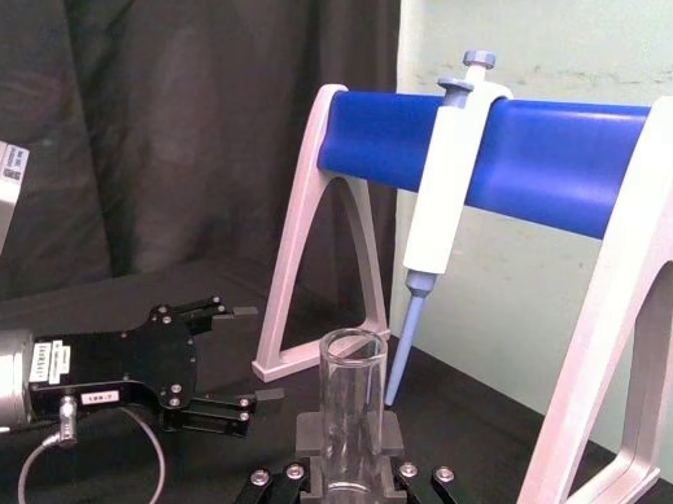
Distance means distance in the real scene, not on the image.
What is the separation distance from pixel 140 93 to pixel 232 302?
0.991 feet

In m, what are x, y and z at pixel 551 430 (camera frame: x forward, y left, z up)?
(0.280, -0.117, -0.098)

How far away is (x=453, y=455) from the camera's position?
1.383ft

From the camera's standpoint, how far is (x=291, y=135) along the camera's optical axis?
2.635 feet

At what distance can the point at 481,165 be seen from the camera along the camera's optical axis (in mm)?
328

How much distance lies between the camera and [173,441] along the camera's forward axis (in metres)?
0.41

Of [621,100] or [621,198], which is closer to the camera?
[621,198]

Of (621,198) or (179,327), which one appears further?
(179,327)

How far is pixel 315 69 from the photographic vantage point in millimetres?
797

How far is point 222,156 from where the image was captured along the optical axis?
2.479ft

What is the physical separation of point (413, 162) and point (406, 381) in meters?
0.24

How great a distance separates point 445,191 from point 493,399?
0.26m

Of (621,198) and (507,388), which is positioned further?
(507,388)

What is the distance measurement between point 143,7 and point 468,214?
0.55 metres

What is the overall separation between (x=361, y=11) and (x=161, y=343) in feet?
2.17

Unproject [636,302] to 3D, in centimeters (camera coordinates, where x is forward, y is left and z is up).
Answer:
(26.0, -14.9, -2.5)

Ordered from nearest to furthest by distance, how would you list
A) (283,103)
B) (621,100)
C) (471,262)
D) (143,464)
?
1. (143,464)
2. (621,100)
3. (283,103)
4. (471,262)

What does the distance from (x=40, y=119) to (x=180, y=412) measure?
1.556 feet

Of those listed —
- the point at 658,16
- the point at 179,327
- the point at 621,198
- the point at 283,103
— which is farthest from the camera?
the point at 283,103

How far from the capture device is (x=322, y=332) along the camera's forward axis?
601 millimetres

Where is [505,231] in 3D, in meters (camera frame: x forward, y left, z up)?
(0.791, -0.255, 0.031)

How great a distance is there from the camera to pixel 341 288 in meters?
0.95

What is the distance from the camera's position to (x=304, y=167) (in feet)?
1.52
